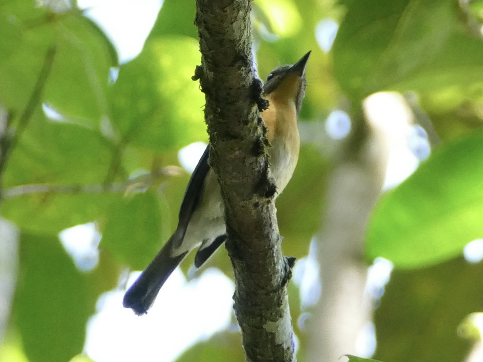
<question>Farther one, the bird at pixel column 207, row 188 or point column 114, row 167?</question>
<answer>bird at pixel column 207, row 188</answer>
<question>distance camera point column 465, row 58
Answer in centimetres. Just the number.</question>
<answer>28.5</answer>
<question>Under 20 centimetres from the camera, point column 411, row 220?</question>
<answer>nope</answer>
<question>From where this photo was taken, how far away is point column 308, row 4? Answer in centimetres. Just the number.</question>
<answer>35.7</answer>
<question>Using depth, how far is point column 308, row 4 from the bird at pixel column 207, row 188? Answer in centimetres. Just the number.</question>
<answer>8.6</answer>
